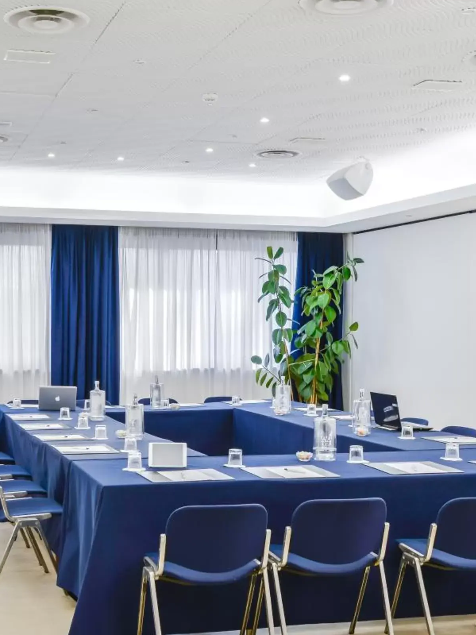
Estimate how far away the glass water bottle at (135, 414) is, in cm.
614.5
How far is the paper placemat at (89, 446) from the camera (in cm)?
560.9
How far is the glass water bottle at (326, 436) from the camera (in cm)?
553.5
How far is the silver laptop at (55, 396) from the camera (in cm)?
804.7
